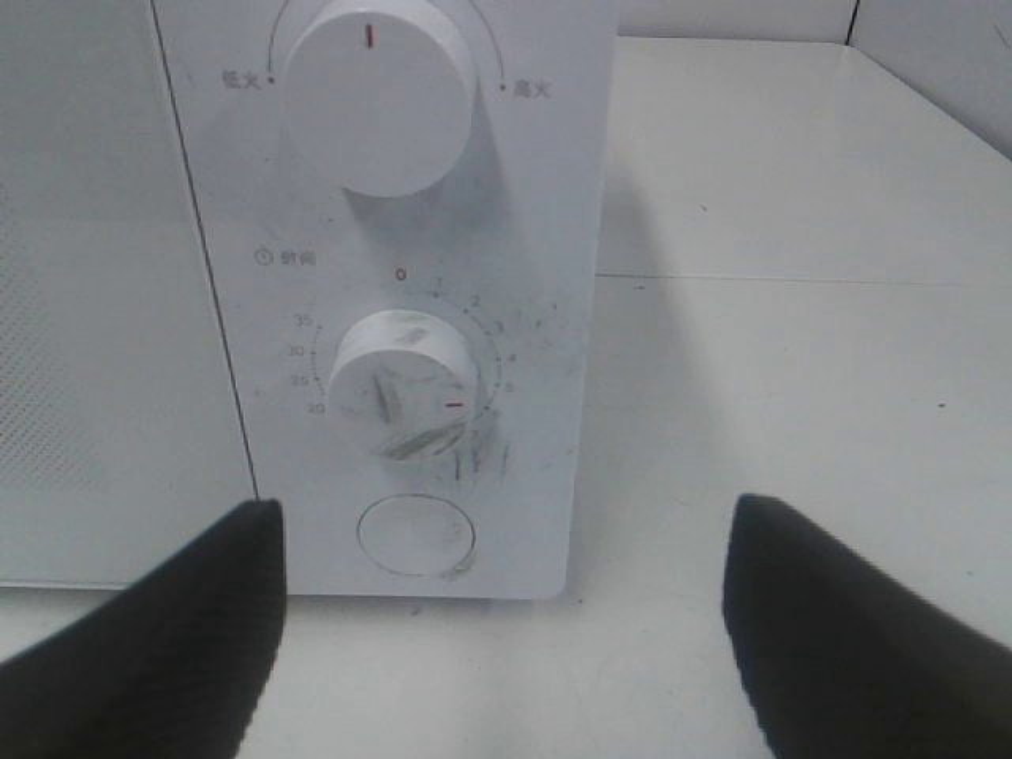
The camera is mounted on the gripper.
**Question:** If a depth map placed the power knob at (373,87) at the distance where the round button at (415,535) really is, would the mapped distance for the power knob at (373,87) be too high or too low?
**Answer:** Too high.

**Question:** If you spun the picture half a turn, which of the round button at (415,535) or the timer knob at (399,383) would sit lower in the frame?
**Answer:** The timer knob.

